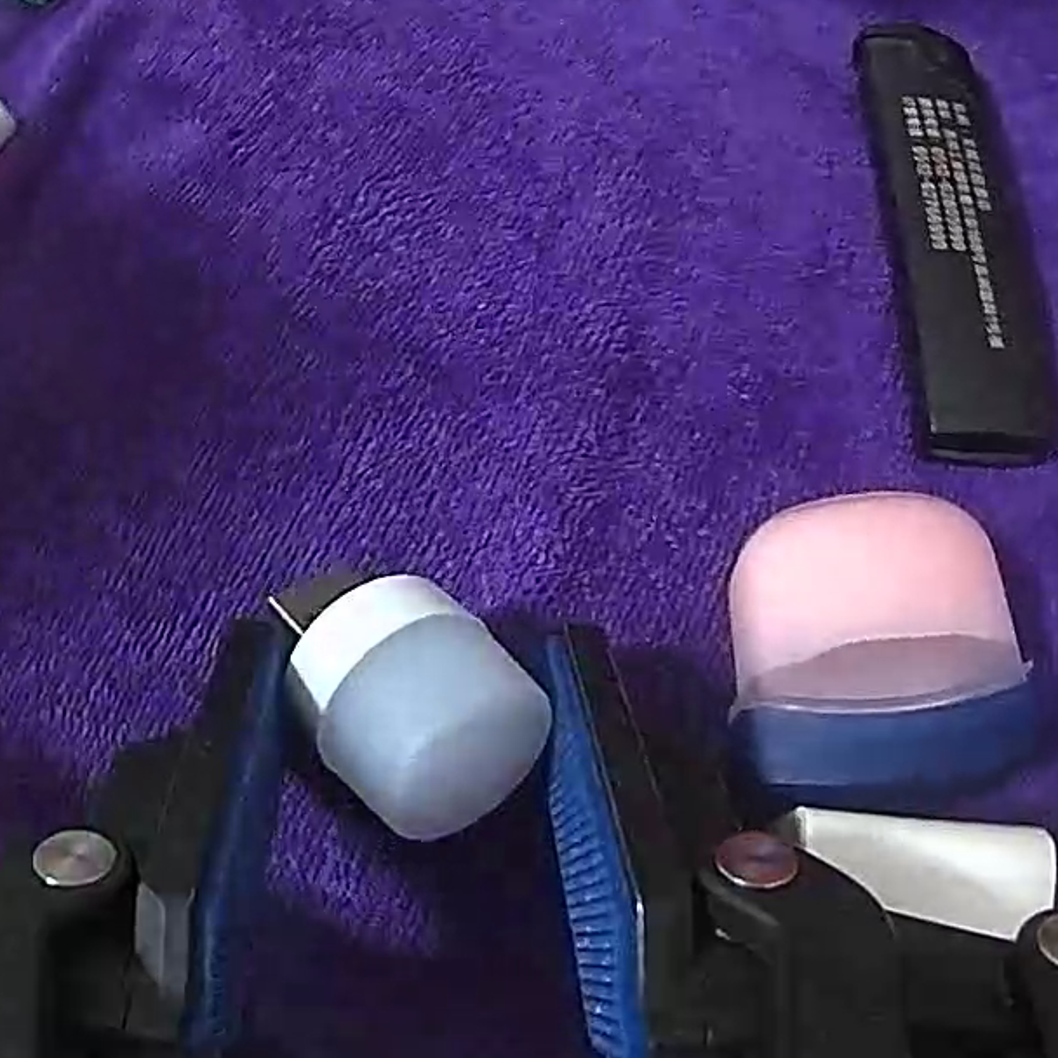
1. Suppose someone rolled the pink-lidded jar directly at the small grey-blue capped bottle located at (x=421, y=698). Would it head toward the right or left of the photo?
left
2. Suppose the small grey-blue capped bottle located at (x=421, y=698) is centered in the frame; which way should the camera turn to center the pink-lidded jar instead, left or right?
right
